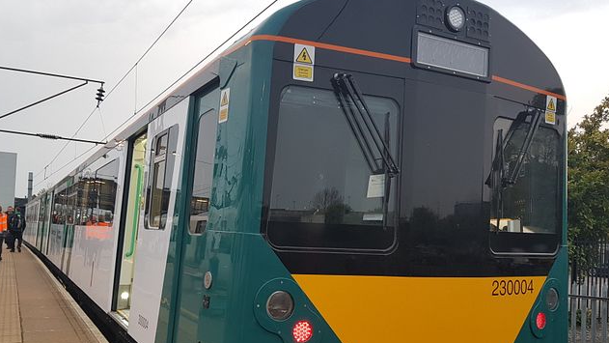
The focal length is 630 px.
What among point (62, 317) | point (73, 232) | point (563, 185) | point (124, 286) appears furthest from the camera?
point (73, 232)

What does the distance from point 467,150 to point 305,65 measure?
3.65 ft

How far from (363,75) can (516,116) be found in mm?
1157

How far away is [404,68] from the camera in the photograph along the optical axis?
3.62m

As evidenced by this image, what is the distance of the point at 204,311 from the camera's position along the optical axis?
3.59 m

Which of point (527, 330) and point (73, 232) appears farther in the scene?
point (73, 232)

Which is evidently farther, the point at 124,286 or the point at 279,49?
the point at 124,286

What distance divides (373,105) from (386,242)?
76 cm

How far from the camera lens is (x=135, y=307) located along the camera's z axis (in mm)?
5270

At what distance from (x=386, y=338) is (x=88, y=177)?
8.03 metres

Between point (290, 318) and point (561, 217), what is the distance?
2.12 m

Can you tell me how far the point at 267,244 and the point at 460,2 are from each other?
6.35 feet

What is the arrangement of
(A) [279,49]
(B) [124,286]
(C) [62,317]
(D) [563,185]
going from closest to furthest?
(A) [279,49] → (D) [563,185] → (B) [124,286] → (C) [62,317]

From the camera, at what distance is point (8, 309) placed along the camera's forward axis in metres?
8.96

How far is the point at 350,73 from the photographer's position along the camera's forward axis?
3458 mm

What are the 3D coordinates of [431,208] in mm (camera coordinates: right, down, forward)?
(722, 208, 3580)

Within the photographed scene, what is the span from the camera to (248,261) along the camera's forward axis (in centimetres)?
316

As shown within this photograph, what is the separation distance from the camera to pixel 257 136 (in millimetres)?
3263

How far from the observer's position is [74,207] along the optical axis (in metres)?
11.7

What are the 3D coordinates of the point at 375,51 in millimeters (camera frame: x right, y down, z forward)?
(401, -672, 3548)

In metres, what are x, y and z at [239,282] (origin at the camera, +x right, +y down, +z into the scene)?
(-0.32, 0.56, 3.17)

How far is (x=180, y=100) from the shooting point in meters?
4.71

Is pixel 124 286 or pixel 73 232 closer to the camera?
pixel 124 286
